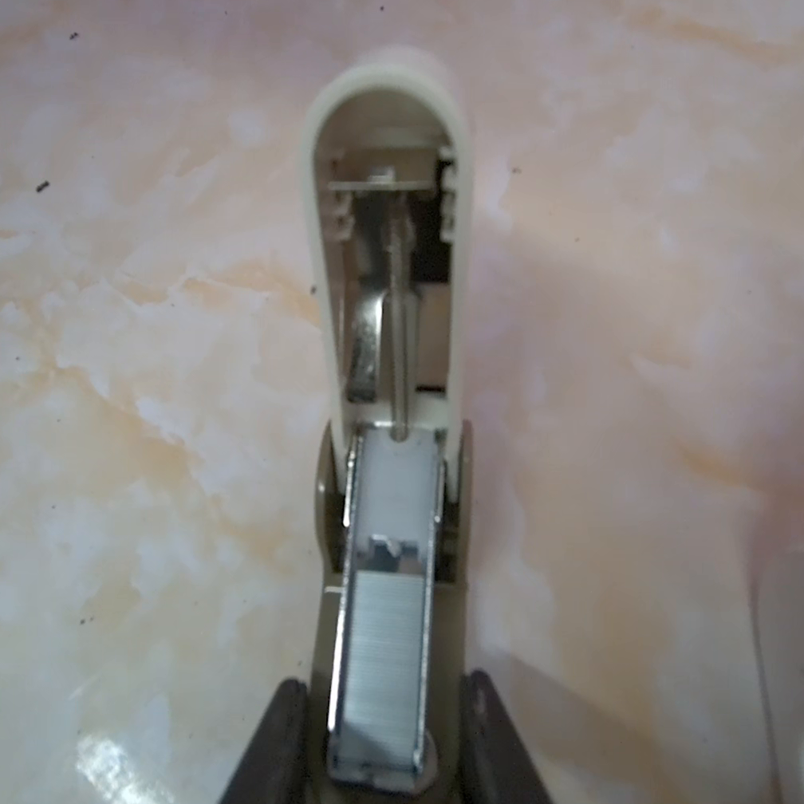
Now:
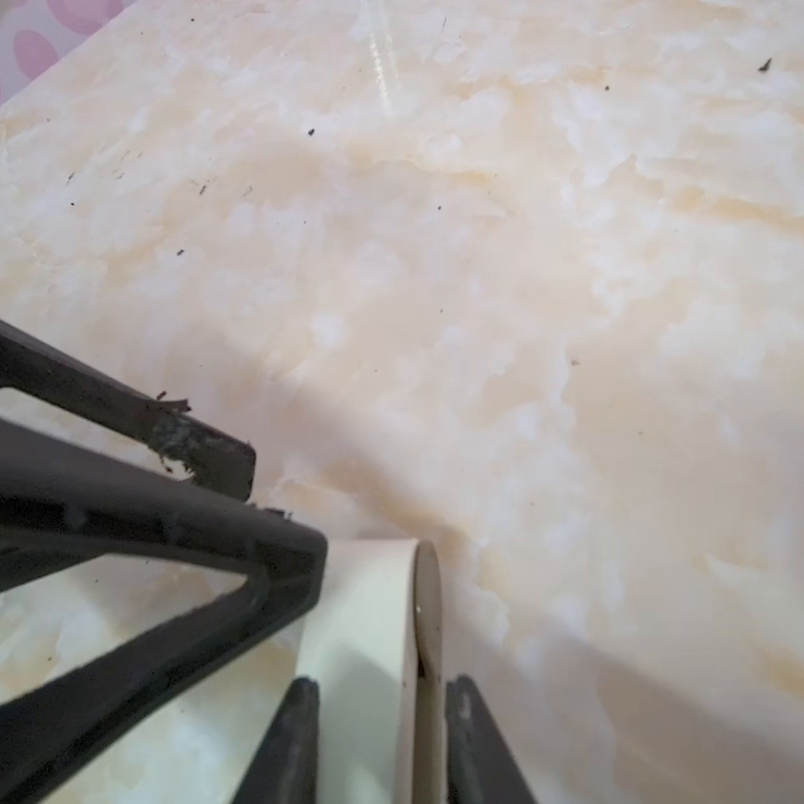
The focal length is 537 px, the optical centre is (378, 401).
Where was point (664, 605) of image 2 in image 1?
[585, 400]
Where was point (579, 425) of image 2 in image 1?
[515, 231]
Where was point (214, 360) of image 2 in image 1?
[109, 153]
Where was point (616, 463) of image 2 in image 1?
[550, 268]
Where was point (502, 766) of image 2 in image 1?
on the gripper
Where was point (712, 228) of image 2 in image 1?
[669, 48]
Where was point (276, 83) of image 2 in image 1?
out of view
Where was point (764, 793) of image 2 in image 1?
[667, 565]
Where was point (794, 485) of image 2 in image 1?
[724, 291]
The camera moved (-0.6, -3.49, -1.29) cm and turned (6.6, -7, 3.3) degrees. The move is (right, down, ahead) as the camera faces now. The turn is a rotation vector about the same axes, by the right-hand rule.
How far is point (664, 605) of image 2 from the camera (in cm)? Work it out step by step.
Match in image 1: (585, 400)
Lens distortion: small, but non-square pixels can throw off triangulation
Depth ≈ 12.6 cm
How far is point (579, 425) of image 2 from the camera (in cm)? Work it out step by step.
Match in image 1: (515, 231)
Lens distortion: small, but non-square pixels can throw off triangulation
Depth ≈ 15.4 cm
